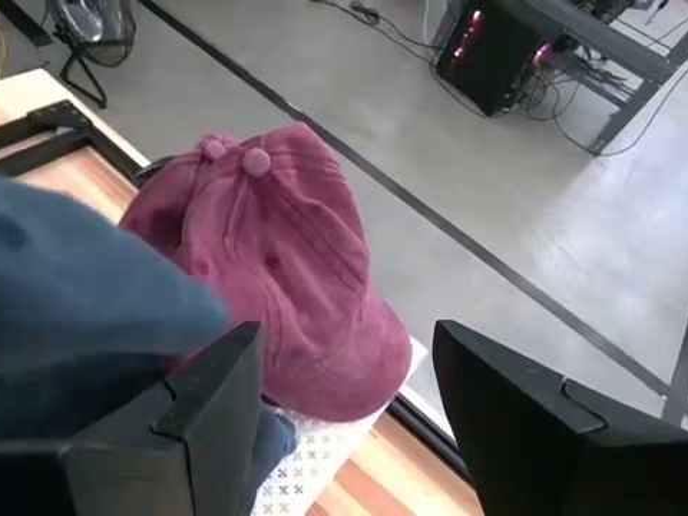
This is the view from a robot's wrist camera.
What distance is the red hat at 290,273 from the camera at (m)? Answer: 0.315 m
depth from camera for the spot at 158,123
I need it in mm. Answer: 1876 mm
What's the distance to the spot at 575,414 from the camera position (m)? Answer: 0.065 m
